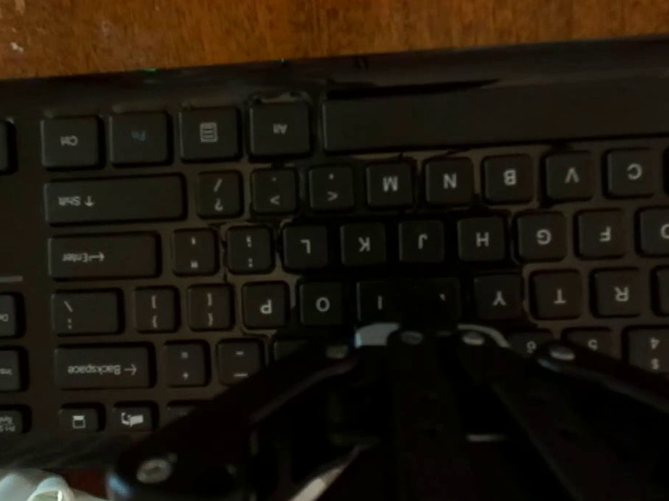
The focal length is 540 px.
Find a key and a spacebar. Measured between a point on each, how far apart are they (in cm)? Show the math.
Key: at (103, 367), depth: about 18.2 cm
Spacebar: at (617, 107), depth: about 16.8 cm
Difference in the image plane: about 18.6 cm
Depth difference = 18.2 - 16.8 = 1.4 cm
Straight-line distance = sqrt(difference in the image plane^2 + depth difference^2) = sqrt(18.6^2 + 1.4^2) = 18.7 cm
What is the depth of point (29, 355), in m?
0.187
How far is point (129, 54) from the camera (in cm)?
19.3
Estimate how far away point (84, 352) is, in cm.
18.3
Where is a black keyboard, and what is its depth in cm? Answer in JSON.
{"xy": [119, 230], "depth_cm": 18.3}
